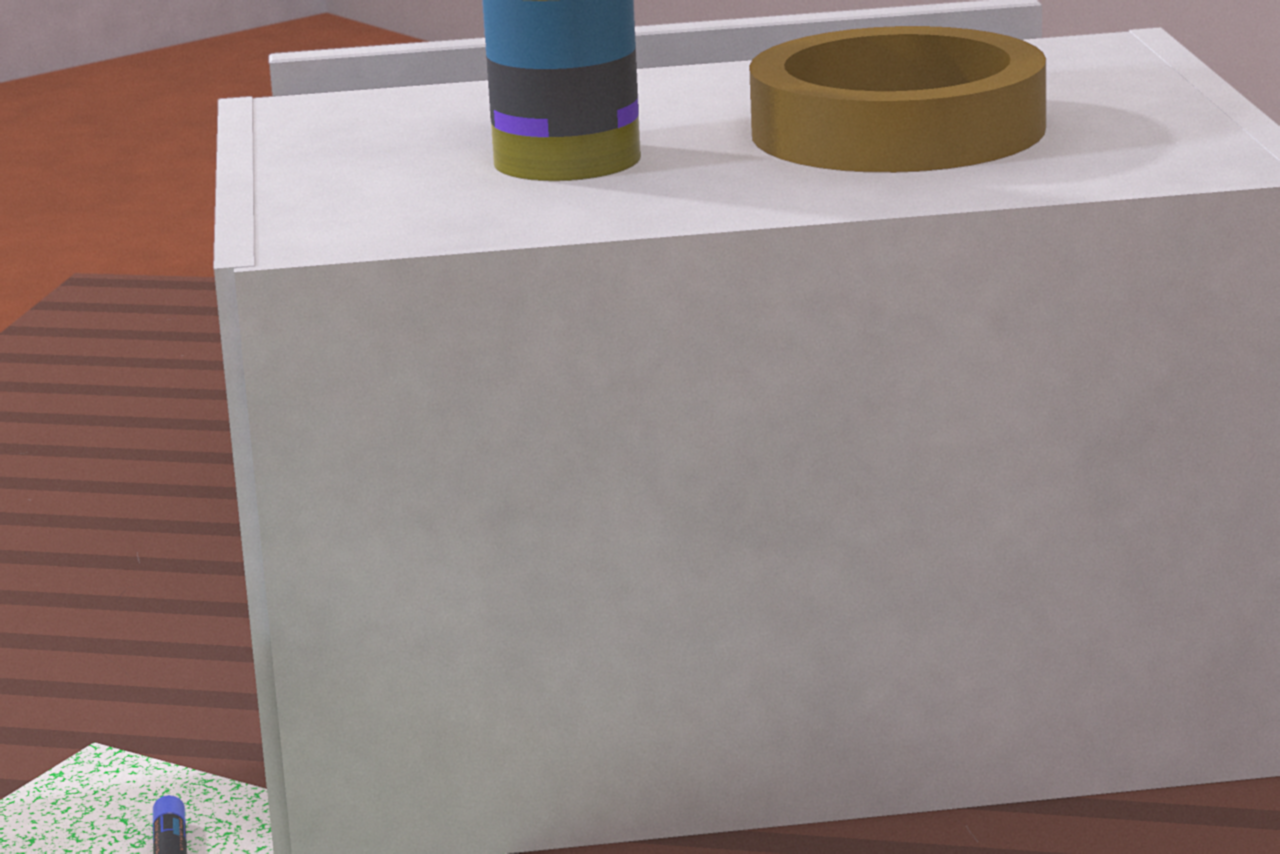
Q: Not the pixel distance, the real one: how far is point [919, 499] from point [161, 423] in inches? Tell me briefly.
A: I'd say 20.5 inches.
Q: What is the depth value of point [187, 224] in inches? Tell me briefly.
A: Estimated at 154.2 inches.
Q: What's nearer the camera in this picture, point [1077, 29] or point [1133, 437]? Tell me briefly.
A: That's point [1133, 437].
